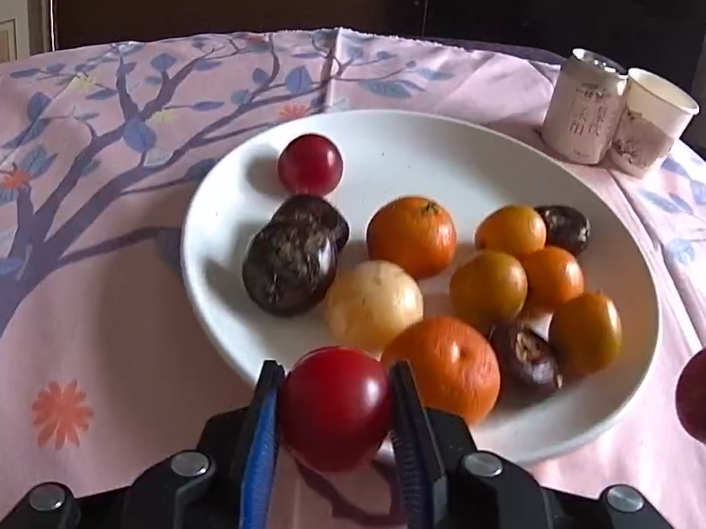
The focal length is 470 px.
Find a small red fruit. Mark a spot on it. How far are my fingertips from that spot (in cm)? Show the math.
Where the fingertips would meet: at (332, 383), depth: about 13.1 cm
Small red fruit: at (308, 168), depth: about 26.7 cm
Ahead = object depth - fingertip depth = 26.7 - 13.1 = 13.6 cm
Right of the fingertips: about -1.4 cm
Down from the fingertips: about -8.7 cm
Distance = sqrt(ahead^2 + right^2 + down^2) = sqrt(13.6^2 + (-1.4)^2 + (-8.7)^2) = 16.2 cm
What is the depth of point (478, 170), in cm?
31.6
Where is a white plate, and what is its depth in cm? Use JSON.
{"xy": [462, 164], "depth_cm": 31.9}
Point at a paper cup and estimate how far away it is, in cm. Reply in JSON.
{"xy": [657, 109], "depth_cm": 31.1}
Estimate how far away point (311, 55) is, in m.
0.442
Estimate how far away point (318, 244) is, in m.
0.205
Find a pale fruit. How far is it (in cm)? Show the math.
Position in the image: (372, 306)
Edges: (332, 333), (408, 274)
Size in pixels = sqrt((408 - 332)^2 + (333 - 274)^2) = 96 px
Actual size: about 4.1 cm
Depth = focal length * actual size / size in pixels = 470 * 4.1 / 96 = 20.1 cm
